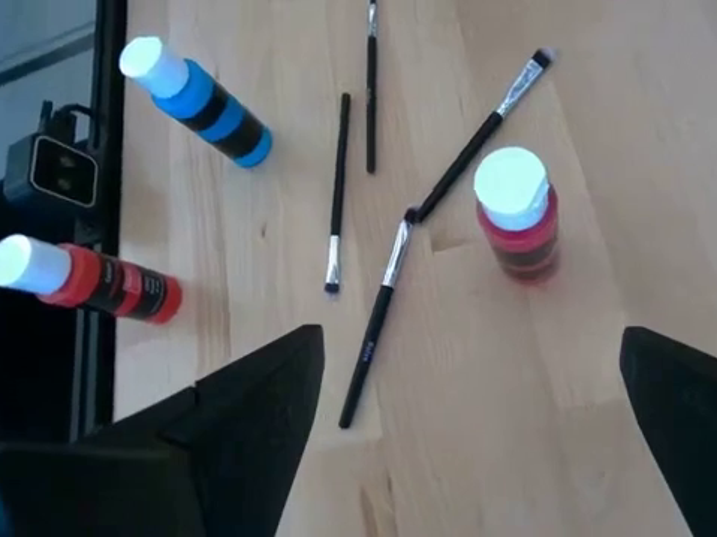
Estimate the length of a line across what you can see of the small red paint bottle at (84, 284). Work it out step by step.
Actual size ≈ 3.1 cm
Opposite edges: (80, 306), (92, 250)
Size in pixels = sqrt((92 - 80)^2 + (306 - 250)^2) = 57 px
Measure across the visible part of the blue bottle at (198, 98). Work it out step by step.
Actual size ≈ 3.2 cm
Opposite edges: (179, 122), (213, 80)
Size in pixels = sqrt((213 - 179)^2 + (122 - 80)^2) = 54 px
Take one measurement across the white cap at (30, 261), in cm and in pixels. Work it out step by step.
Actual size ≈ 2.5 cm
Opposite edges: (25, 290), (35, 240)
Size in pixels = sqrt((35 - 25)^2 + (290 - 240)^2) = 51 px
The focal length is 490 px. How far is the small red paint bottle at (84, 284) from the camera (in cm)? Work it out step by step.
Distance = focal length * actual size / size in pixels = 490 * 3.1 / 57 = 26.6 cm
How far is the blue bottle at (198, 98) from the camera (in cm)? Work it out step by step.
Distance = focal length * actual size / size in pixels = 490 * 3.2 / 54 = 29.0 cm
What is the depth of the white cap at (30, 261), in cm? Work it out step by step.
Distance = focal length * actual size / size in pixels = 490 * 2.5 / 51 = 24.0 cm
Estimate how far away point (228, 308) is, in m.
0.32
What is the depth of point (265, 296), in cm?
31.1
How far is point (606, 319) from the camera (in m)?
0.25
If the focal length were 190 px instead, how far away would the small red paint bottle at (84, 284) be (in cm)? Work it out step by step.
Distance = focal length * actual size / size in pixels = 190 * 3.1 / 57 = 10.3 cm
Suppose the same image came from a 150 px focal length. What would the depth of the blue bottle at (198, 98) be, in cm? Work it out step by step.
Distance = focal length * actual size / size in pixels = 150 * 3.2 / 54 = 8.9 cm
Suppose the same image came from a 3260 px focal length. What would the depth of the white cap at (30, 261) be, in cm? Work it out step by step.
Distance = focal length * actual size / size in pixels = 3260 * 2.5 / 51 = 159.8 cm
